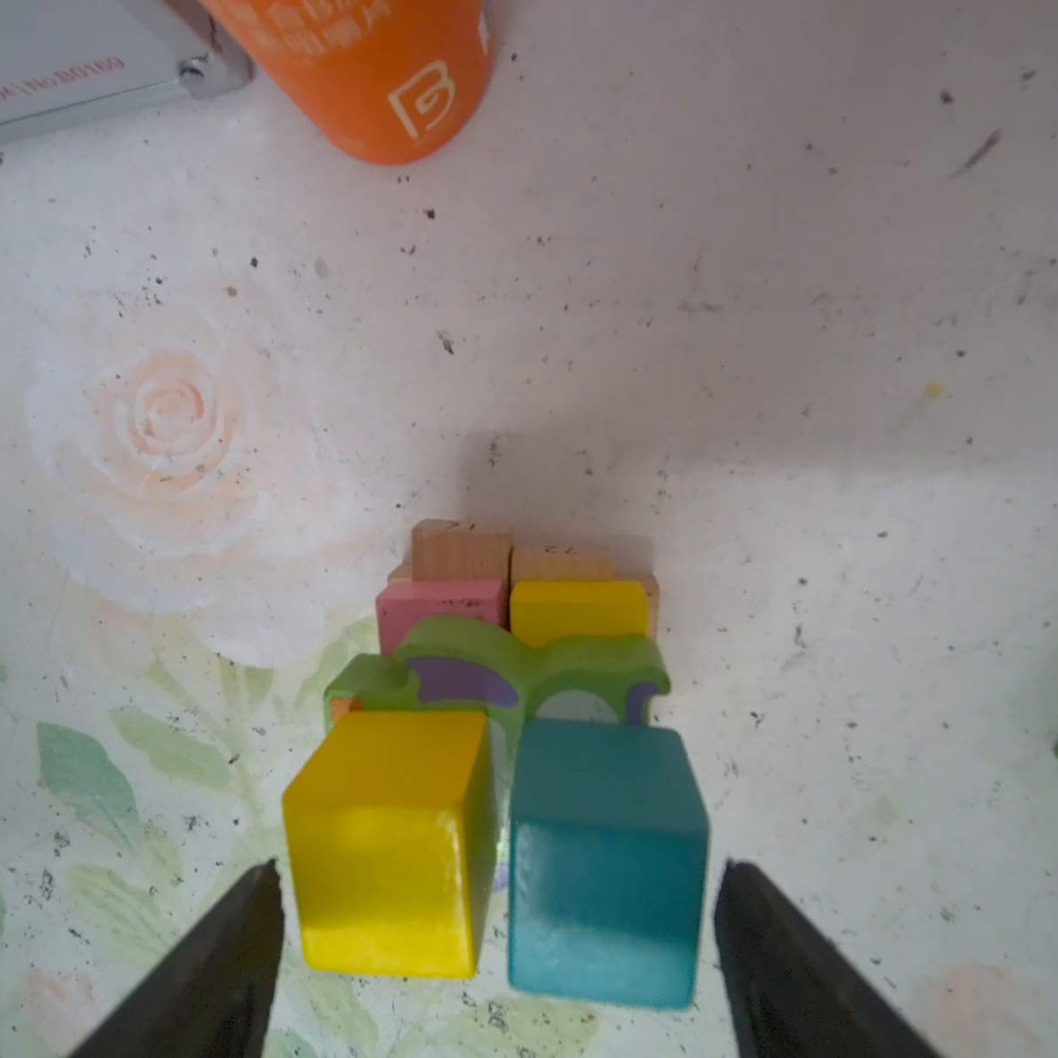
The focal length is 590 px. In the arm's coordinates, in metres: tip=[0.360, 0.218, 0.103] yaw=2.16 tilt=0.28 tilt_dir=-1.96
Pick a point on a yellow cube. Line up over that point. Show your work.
Yellow cube: at (390, 843)
Spot straight below the gripper: (492, 898)
Gap right in the image ~ -0.016 m
Gap up in the image ~ 0.011 m
Image right, in the arm's axes = (cos(yaw), sin(yaw)) = (cos(2.16), sin(2.16)) = (-0.556, 0.831)
Image up, in the arm's axes = (-sin(yaw), cos(yaw)) = (-0.831, -0.556)
Move = gap right * image right + gap up * image up = -0.016 * (-0.556, 0.831) + 0.011 * (-0.831, -0.556) = (0.000, -0.019) m
Target = tip + move = (0.360, 0.218) + (0.000, -0.019) = (0.360, 0.199) m
Distance to move = sqrt(0.000**2 + (-0.019)**2) = 0.019 m
Already lined up (within 0.02 m)? 0.019 < 0.02, so yes
